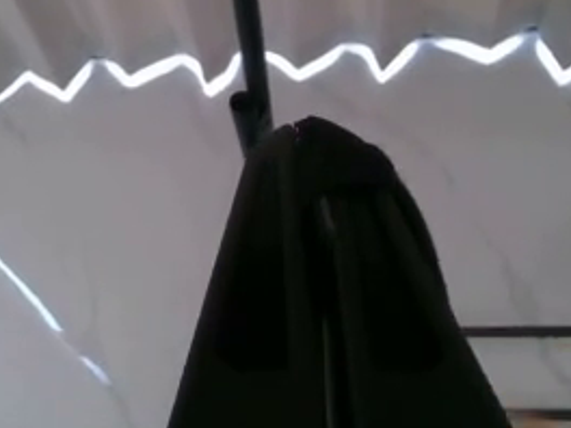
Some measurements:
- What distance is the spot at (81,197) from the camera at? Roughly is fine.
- About 143 centimetres.
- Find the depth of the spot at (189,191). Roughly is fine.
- It's roughly 143 centimetres from the lens.
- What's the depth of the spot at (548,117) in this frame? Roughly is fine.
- Around 145 centimetres.
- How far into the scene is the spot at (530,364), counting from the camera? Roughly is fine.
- Close to 123 centimetres.
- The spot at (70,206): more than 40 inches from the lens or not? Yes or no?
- yes
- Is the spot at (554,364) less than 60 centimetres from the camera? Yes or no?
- no
